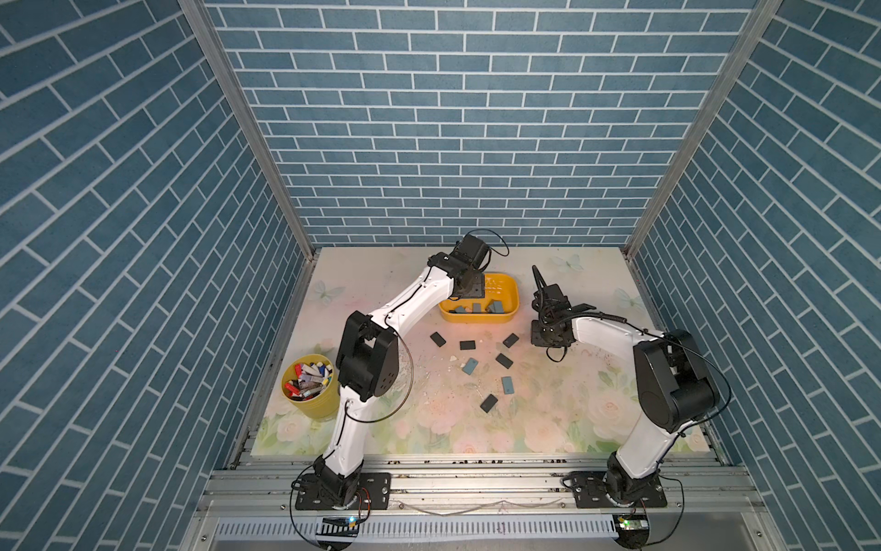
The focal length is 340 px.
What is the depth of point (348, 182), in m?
1.05
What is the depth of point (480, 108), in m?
0.88
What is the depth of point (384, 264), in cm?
119.5
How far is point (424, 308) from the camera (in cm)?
61.8
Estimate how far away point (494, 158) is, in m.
0.98
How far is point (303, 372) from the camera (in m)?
0.81
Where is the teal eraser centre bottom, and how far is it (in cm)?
(508, 388), 90.1 cm
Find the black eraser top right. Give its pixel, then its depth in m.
(512, 339), 1.000 m
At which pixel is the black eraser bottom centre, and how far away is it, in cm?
(486, 405), 87.4 cm
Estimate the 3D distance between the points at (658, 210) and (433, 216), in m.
0.74
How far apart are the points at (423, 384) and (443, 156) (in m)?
0.65
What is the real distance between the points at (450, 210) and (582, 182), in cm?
42.8
